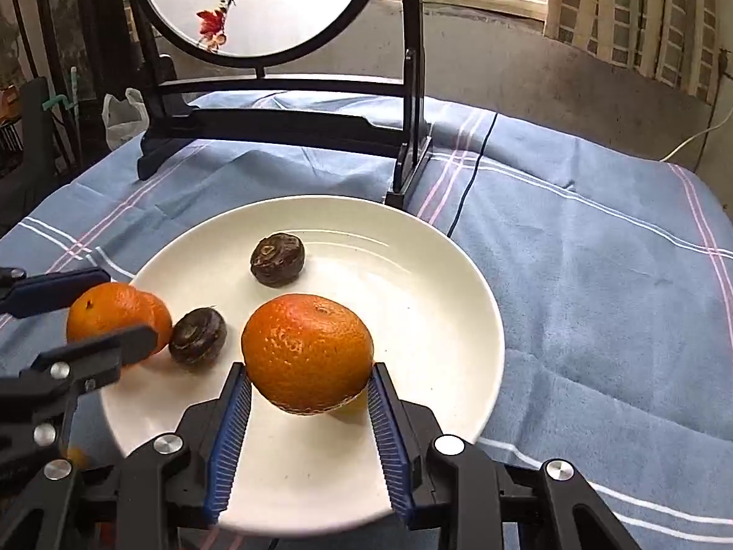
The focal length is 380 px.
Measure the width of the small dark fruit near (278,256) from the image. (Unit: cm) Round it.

4 cm

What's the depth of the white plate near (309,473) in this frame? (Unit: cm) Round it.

18 cm

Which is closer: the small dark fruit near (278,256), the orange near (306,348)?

the orange

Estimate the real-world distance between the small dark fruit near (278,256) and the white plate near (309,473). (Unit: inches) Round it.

6 in

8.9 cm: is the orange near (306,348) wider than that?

no

